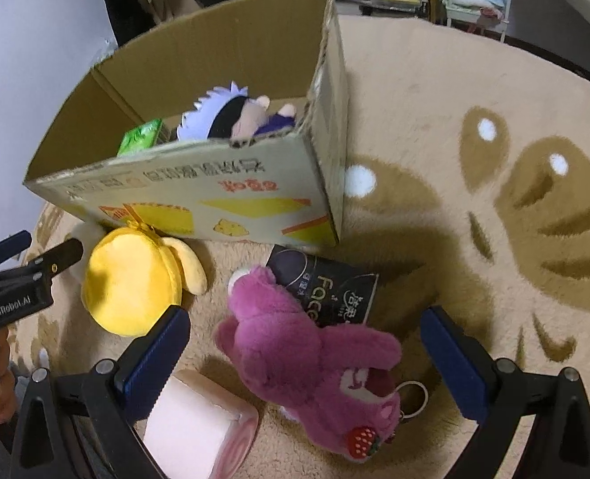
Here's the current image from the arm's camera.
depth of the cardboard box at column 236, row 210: 0.13 m.
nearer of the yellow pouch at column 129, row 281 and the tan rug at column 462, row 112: The yellow pouch.
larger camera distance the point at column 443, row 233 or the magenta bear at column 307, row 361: The point at column 443, row 233.
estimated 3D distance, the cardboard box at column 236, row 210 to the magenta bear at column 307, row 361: 0.08 m.
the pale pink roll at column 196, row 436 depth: 0.11 m.
